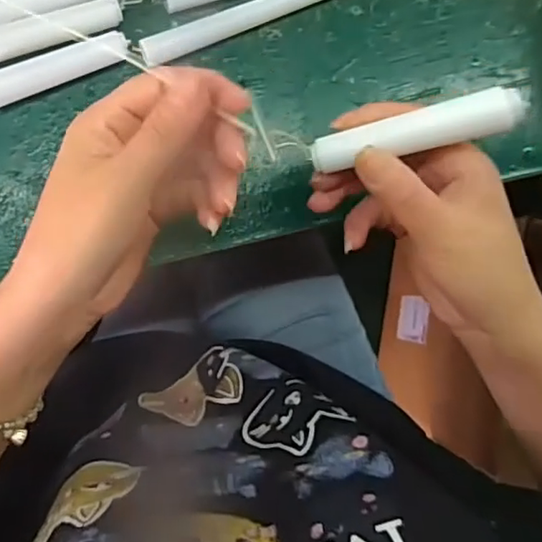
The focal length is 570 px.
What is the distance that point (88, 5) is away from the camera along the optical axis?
0.977 ft

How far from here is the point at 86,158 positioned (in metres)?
0.216

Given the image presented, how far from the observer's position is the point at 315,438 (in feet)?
1.184

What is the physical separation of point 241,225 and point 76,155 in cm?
13.1

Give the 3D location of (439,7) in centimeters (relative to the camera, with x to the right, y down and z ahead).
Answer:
(10.3, -16.8, 35.5)

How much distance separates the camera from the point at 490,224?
284 millimetres

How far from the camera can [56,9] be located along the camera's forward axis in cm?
29.6

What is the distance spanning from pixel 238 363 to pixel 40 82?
10.10 inches

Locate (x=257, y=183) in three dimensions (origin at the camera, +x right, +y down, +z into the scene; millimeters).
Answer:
(-11, -54, 333)

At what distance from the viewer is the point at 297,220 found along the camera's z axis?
0.342 m

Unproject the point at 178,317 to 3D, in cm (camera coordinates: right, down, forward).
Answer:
(-9.9, 4.2, 58.0)

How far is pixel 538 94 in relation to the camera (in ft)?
1.225

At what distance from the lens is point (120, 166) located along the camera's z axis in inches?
8.36

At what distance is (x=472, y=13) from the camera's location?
358mm

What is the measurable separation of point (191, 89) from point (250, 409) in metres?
0.258
